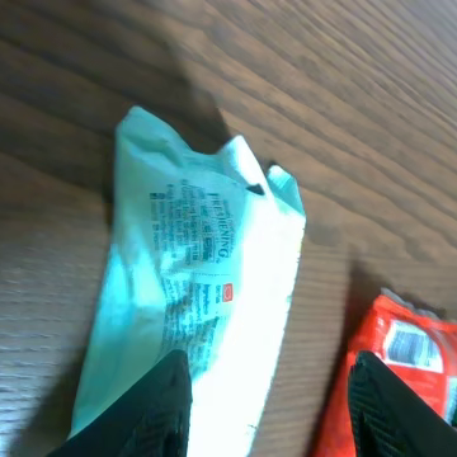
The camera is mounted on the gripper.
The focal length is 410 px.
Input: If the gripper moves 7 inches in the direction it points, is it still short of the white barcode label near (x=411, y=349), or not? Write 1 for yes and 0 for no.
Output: 0
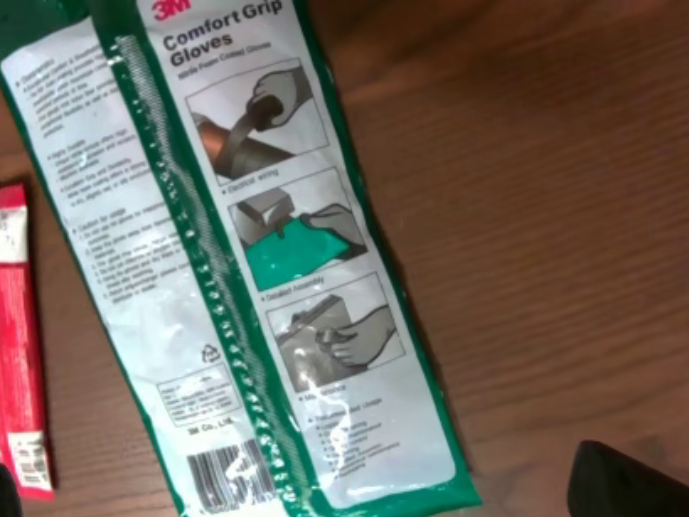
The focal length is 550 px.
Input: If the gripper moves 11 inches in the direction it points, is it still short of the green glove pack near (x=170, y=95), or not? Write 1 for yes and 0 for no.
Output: 0
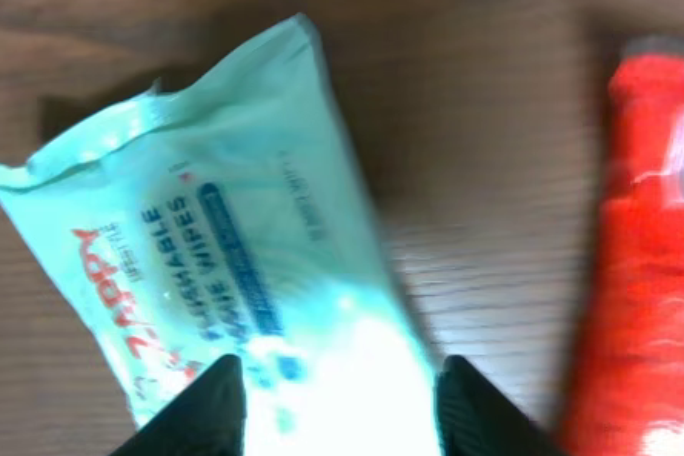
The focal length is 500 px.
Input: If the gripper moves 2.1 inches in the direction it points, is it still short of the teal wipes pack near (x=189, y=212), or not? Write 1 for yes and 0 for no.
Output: 0
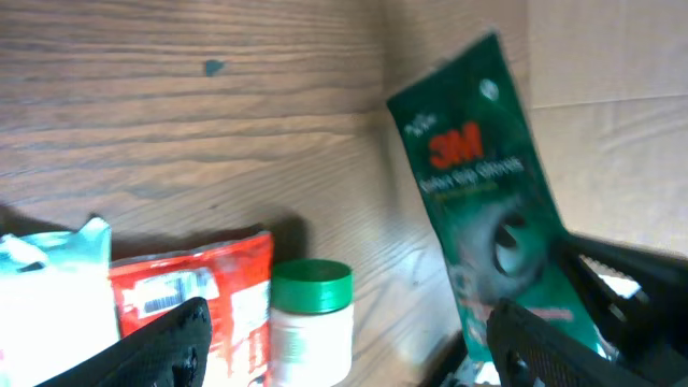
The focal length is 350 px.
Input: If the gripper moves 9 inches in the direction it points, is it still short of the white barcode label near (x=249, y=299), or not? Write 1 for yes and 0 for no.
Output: 0
